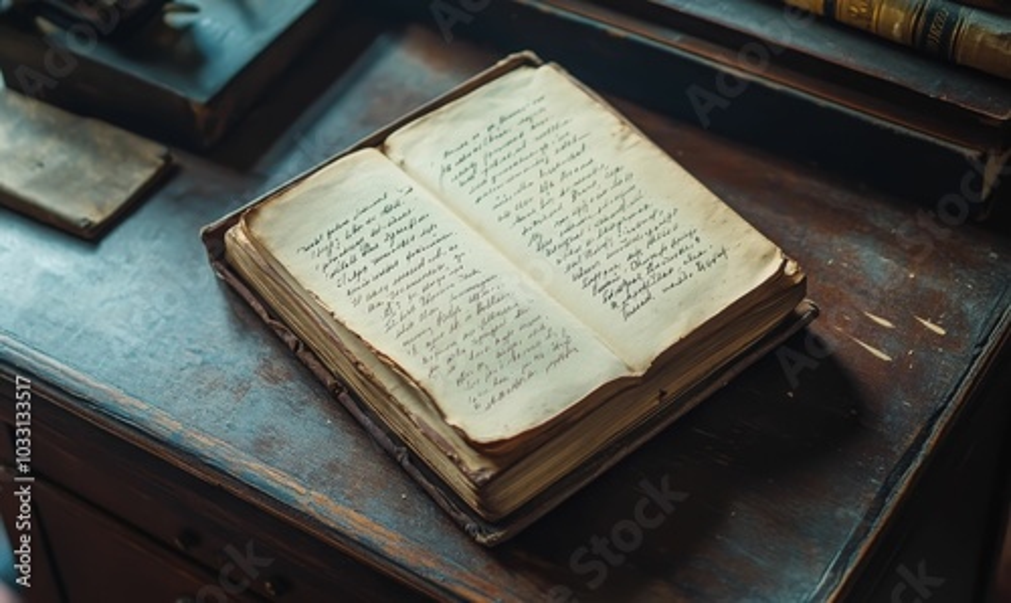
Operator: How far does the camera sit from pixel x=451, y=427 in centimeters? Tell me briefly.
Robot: 102.7 centimeters.
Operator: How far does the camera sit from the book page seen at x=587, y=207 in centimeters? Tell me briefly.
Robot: 112.9 centimeters.
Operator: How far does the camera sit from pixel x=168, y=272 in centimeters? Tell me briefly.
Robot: 117.2 centimeters.
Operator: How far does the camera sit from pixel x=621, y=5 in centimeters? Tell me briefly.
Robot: 124.4 centimeters.
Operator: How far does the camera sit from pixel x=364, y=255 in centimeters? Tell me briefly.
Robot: 110.2 centimeters.
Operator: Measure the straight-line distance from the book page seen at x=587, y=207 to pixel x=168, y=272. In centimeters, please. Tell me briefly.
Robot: 22.5 centimeters
